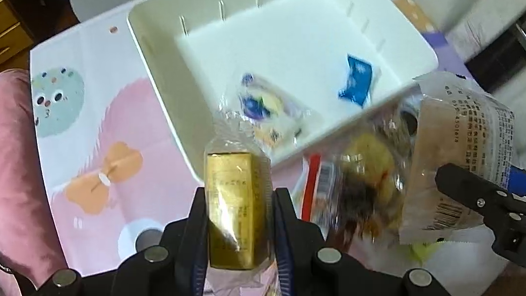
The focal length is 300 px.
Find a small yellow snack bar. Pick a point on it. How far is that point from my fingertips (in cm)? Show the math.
Where the fingertips would meet: at (237, 200), depth ≈ 13.1 cm
Small yellow snack bar: at (237, 179), depth ≈ 9.9 cm
Forward = object depth - fingertip depth = 9.9 - 13.1 = -3.2 cm
Right of the fingertips ≈ 0.0 cm
Down from the fingertips ≈ -1.6 cm
Distance = √(forward² + right² + down²) = √((-3.2)² + 0.0² + (-1.6)²) = 3.6 cm
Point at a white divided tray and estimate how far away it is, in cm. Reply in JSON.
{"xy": [283, 19], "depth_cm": 43.3}
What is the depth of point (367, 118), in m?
0.34
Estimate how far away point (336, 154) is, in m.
0.33
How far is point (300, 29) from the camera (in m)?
0.43
